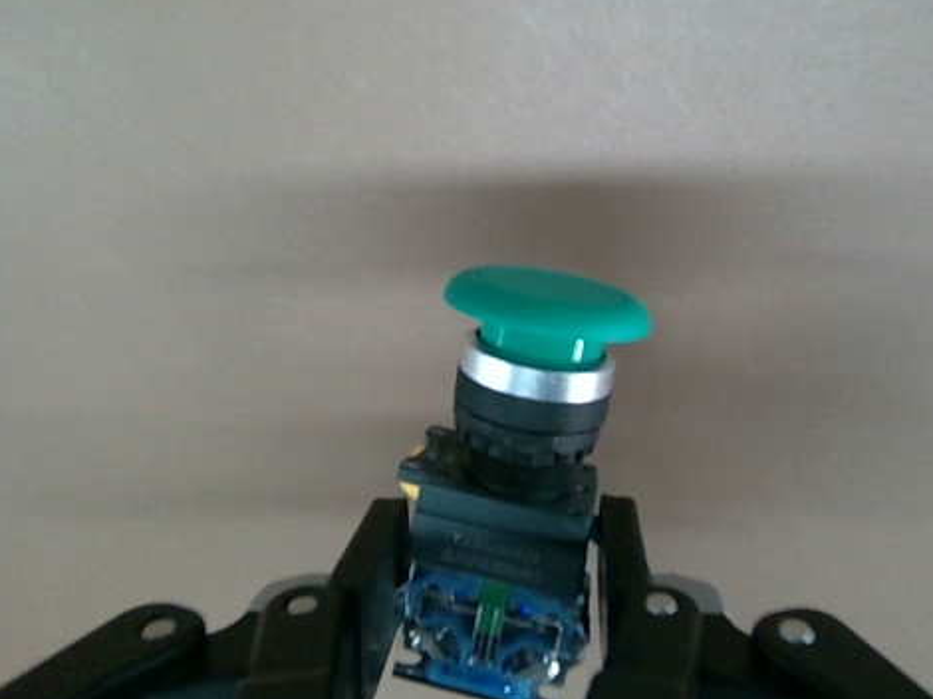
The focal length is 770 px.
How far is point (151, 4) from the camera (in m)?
0.225
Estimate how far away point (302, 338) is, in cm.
23.9
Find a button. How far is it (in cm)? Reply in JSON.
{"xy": [546, 306], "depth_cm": 14.3}
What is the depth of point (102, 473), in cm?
25.5
